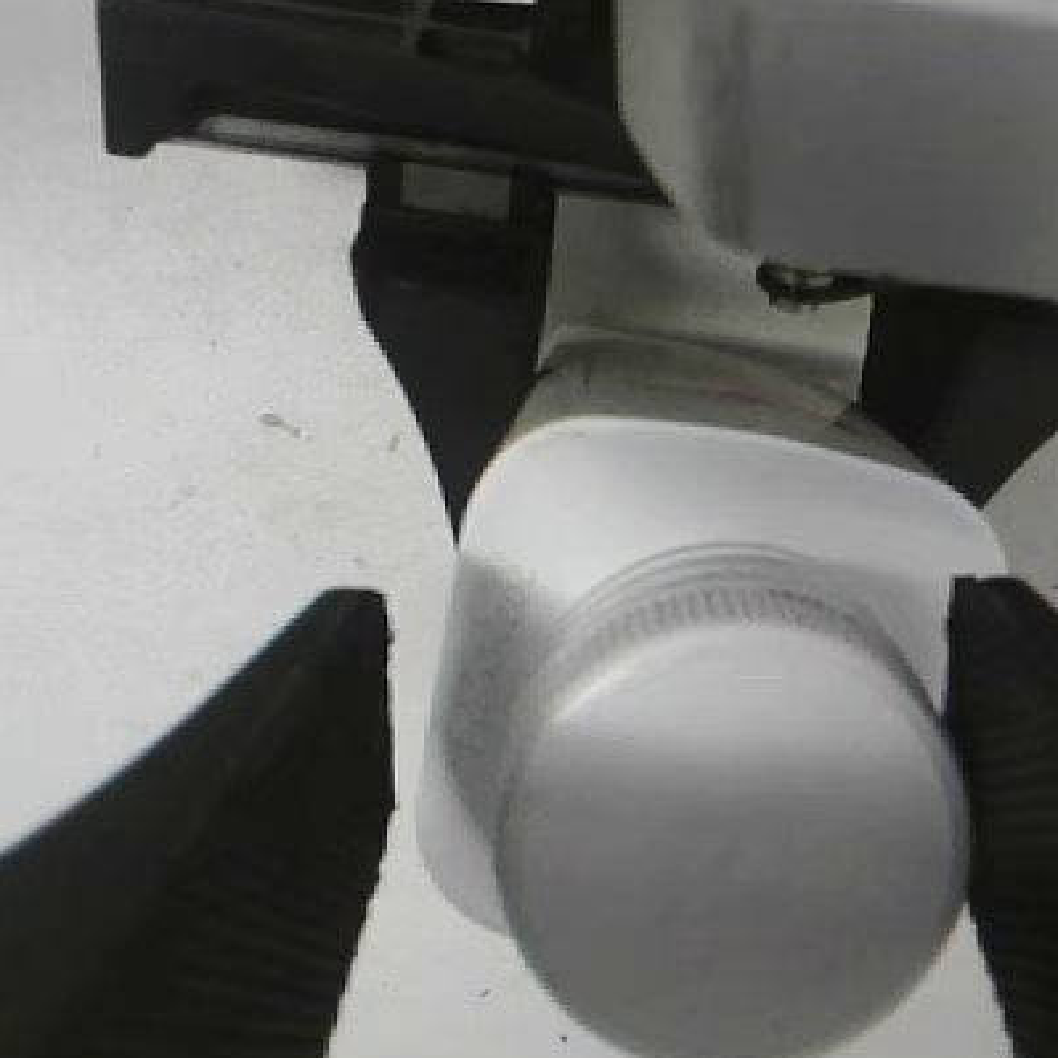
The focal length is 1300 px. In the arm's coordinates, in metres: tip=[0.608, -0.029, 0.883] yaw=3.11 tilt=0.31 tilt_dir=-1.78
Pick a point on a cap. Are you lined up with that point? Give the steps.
Cap: pixel (730, 844)
Where the gripper would land: (670, 684)
Error right in the picture: about 0.003 m
Error up in the picture: about -0.004 m
Picture right, in the arm's axes = (cos(yaw), sin(yaw)) = (cos(3.11), sin(3.11)) = (-1.000, 0.032)
Picture up, in the arm's axes = (-sin(yaw), cos(yaw)) = (-0.032, -1.000)
Move = error right * picture right + error up * picture up = 0.003 * (-1.000, 0.032) + (-0.004) * (-0.032, -1.000) = (-0.003, 0.004) m
New position = tip + move = (0.608, -0.029) + (-0.003, 0.004) = (0.605, -0.025) m
Length of the move = sqrt((-0.003)^2 + 0.004^2) = 0.005 m
Lined up (within 0.02 m)? 0.005 < 0.02, so yes
